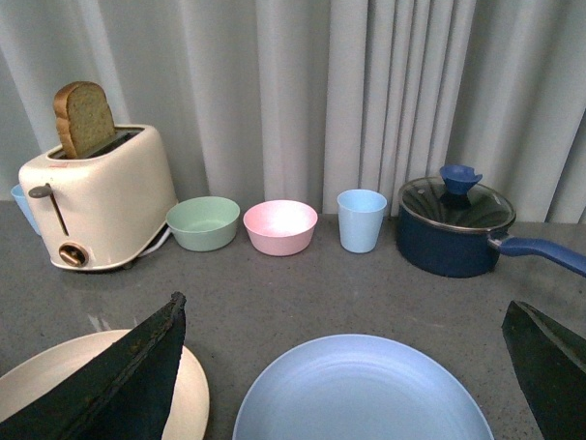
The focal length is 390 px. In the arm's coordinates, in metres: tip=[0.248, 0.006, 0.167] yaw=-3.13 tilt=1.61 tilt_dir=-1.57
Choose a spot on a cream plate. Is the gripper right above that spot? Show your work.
Cream plate: at (39, 385)
Spot straight below the gripper: below the image
Gap right in the image ≈ -0.281 m
Gap up in the image ≈ 0.181 m
Image right, in the arm's axes = (cos(yaw), sin(yaw)) = (cos(-3.13), sin(-3.13)) = (-1.000, -0.012)
Image up, in the arm's axes = (-sin(yaw), cos(yaw)) = (0.012, -1.000)
Move = gap right × image right + gap up × image up = -0.281 × (-1.000, -0.012) + 0.181 × (0.012, -1.000) = (0.283, -0.178) m
New position = tip + move = (0.248, 0.006) + (0.283, -0.178) = (0.531, -0.172) m
Length of the move = √(0.283² + (-0.178)²) = 0.334 m
Lined up (within 0.02 m)? 0.334 ≥ 0.02, so no
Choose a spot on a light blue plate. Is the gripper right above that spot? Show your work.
Light blue plate: at (364, 399)
Spot straight below the gripper: below the image
Gap right in the image ≈ 0.039 m
Gap up in the image ≈ 0.178 m
Image right, in the arm's axes = (cos(yaw), sin(yaw)) = (cos(-3.13), sin(-3.13)) = (-1.000, -0.012)
Image up, in the arm's axes = (-sin(yaw), cos(yaw)) = (0.012, -1.000)
Move = gap right × image right + gap up × image up = 0.039 × (-1.000, -0.012) + 0.178 × (0.012, -1.000) = (-0.037, -0.178) m
New position = tip + move = (0.248, 0.006) + (-0.037, -0.178) = (0.211, -0.172) m
Length of the move = √((-0.037)² + (-0.178)²) = 0.182 m
Lined up (within 0.02 m)? 0.182 ≥ 0.02, so no
